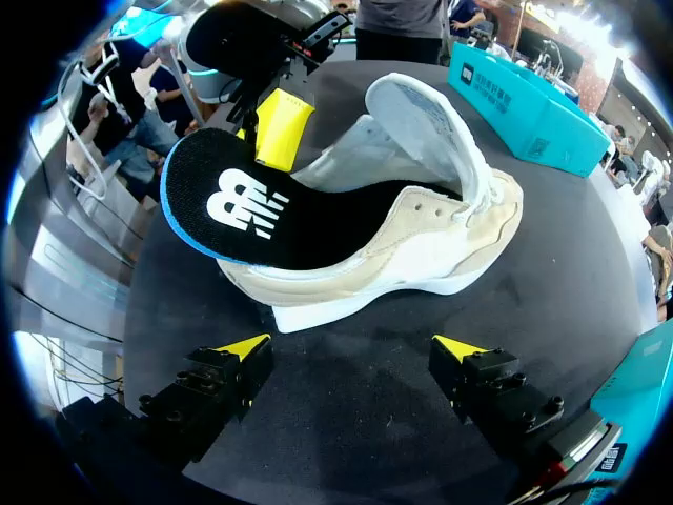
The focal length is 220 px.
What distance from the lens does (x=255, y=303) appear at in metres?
0.20

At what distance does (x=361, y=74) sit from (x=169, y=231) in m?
0.59

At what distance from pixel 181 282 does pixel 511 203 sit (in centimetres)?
37.0

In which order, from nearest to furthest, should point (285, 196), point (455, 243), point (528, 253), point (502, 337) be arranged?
1. point (285, 196)
2. point (455, 243)
3. point (502, 337)
4. point (528, 253)

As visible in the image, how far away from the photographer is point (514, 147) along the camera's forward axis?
28.1 cm

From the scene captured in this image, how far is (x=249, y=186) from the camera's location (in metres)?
0.09

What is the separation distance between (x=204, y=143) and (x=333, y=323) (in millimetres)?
165

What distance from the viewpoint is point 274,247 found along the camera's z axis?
0.339 ft

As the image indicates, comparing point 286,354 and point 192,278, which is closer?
point 286,354

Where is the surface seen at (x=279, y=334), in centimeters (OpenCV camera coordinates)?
(-6.5, 6.8, 18.4)

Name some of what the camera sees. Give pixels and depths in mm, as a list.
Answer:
- shoe (421, 254): 130 mm

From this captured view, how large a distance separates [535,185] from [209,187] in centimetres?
41.9

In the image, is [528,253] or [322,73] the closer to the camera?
[528,253]

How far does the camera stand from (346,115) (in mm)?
335

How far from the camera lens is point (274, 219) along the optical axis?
10.3cm

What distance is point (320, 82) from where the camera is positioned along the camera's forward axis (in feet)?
1.41

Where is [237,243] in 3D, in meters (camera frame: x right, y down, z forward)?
(-0.049, -0.007, 0.086)

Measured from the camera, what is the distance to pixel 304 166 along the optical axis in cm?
27.5
